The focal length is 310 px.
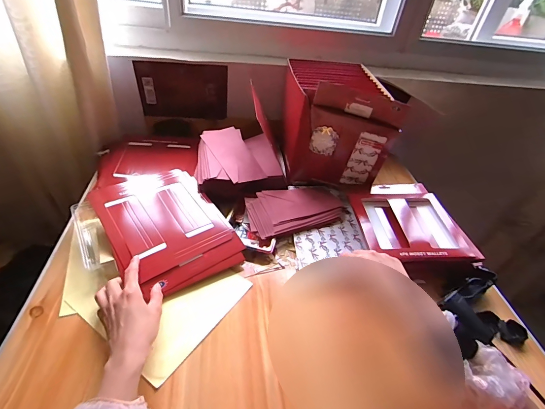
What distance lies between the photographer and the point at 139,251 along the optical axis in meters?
0.536

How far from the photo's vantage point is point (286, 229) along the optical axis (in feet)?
2.096

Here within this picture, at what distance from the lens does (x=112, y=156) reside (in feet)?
2.504

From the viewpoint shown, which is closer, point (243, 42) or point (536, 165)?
point (243, 42)

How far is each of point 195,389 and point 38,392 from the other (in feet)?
0.652

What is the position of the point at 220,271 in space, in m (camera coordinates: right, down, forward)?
(-0.096, 0.123, 0.565)

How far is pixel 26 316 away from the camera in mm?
469

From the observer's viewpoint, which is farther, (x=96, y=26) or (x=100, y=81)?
(x=100, y=81)

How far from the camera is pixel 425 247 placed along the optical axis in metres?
0.583

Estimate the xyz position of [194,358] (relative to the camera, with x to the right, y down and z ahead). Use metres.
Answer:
(-0.115, 0.227, 0.455)

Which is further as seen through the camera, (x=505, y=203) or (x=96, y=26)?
(x=505, y=203)

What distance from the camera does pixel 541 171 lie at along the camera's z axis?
1.290 meters

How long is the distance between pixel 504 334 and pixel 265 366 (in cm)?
41.5

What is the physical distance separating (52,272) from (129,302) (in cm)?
20.3

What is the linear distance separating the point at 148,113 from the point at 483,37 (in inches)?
40.97

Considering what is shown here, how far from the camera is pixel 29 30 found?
0.625 meters

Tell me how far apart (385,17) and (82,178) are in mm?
987

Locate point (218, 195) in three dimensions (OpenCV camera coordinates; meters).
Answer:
(-0.119, -0.020, 0.673)

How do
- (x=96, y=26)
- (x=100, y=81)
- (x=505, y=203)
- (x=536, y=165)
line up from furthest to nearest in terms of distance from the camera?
(x=505, y=203), (x=536, y=165), (x=100, y=81), (x=96, y=26)

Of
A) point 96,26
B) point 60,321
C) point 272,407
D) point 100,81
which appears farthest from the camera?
point 100,81

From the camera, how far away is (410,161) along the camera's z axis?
177.0 cm

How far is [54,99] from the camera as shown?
0.737m

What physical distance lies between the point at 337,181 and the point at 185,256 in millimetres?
408
